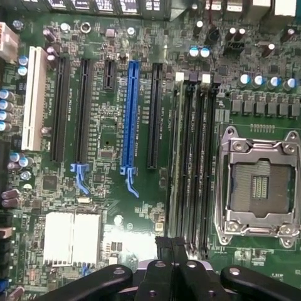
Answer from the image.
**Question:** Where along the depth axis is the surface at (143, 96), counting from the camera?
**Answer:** 21.7 cm

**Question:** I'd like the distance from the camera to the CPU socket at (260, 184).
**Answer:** 21.0 cm

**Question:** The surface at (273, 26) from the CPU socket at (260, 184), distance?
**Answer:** 13.6 cm

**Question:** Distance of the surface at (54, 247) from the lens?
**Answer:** 20.5 cm

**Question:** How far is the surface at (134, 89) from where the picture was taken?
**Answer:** 21.0 cm

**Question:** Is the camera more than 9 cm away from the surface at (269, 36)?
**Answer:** yes

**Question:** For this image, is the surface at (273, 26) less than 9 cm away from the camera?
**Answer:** no

